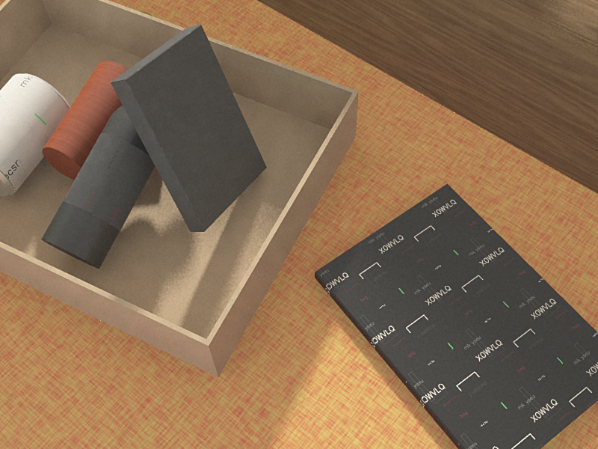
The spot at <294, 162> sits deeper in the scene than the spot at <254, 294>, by 112 mm.
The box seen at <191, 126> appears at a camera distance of 722 mm.
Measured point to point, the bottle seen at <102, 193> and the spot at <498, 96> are 619 mm apart.
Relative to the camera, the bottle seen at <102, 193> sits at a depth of 720 mm.
